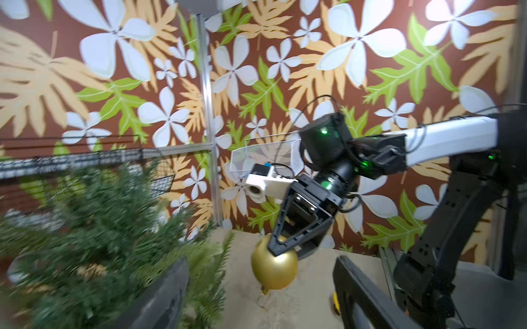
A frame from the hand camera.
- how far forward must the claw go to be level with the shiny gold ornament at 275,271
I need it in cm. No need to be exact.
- 7 centimeters
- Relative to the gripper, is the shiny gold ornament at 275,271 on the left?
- no
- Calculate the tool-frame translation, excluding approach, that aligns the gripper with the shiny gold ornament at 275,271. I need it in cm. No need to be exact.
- right by 1 centimeter, down by 10 centimeters
